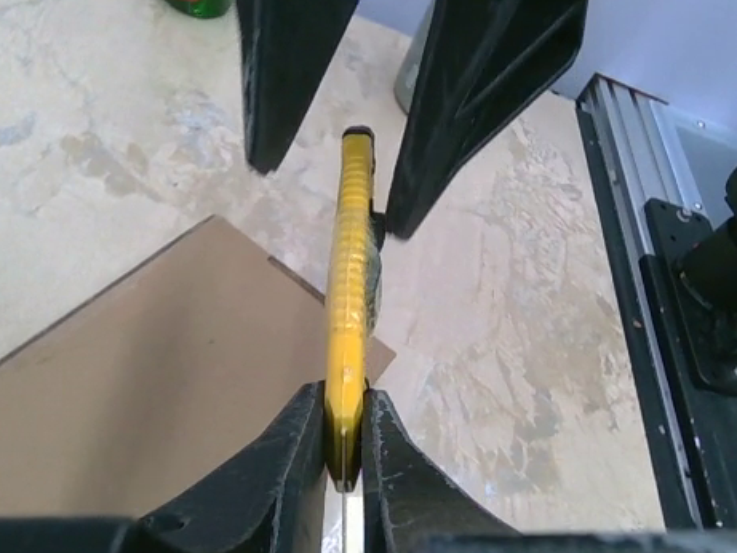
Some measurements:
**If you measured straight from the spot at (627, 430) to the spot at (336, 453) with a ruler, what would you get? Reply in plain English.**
The 3D distance between the spot at (627, 430) and the spot at (336, 453) comes to 34.9 cm.

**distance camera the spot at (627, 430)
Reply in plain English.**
The estimated depth of the spot at (627, 430) from the camera is 41.4 cm.

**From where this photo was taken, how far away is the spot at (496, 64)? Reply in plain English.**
Along the camera's viewing axis, the spot at (496, 64) is 16.8 cm out.

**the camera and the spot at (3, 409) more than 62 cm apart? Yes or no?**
no

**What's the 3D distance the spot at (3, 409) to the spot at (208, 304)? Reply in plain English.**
The vector from the spot at (3, 409) to the spot at (208, 304) has a length of 10.3 cm.

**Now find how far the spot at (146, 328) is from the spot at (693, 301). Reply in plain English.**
From the spot at (693, 301) to the spot at (146, 328) it is 42.5 cm.

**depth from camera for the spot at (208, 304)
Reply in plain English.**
Measured from the camera, the spot at (208, 304) is 32.1 cm away.

